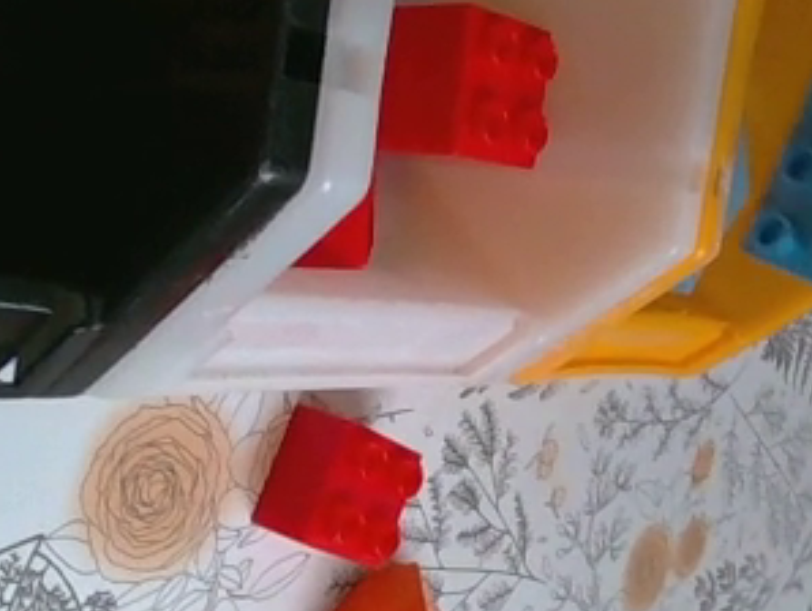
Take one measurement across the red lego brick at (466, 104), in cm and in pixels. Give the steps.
Actual size ≈ 3.1 cm
Edge pixels: (460, 157), (478, 8)
Size in the image = √((478 − 460)² + (157 − 8)²) = 150 px
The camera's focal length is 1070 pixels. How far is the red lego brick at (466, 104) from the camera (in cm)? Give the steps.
Distance from the camera = focal length × actual size / size in the image = 1070 × 3.1 / 150 = 22.1 cm
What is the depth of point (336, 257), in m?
0.211
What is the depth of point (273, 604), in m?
0.272
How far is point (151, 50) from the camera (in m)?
0.152
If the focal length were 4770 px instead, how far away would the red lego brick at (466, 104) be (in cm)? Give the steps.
Distance from the camera = focal length × actual size / size in the image = 4770 × 3.1 / 150 = 98.6 cm
